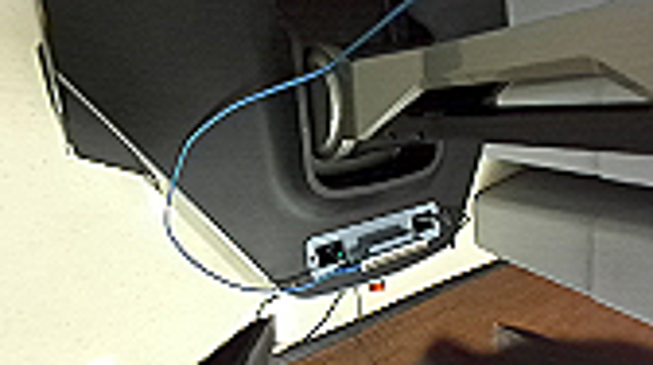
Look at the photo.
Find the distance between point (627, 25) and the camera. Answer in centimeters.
16.6 cm

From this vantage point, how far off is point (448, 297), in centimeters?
115.4 cm

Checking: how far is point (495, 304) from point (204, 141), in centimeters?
126.6 cm

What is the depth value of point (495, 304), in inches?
50.3 in

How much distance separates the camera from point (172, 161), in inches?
14.6 in

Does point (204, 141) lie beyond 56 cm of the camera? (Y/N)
N

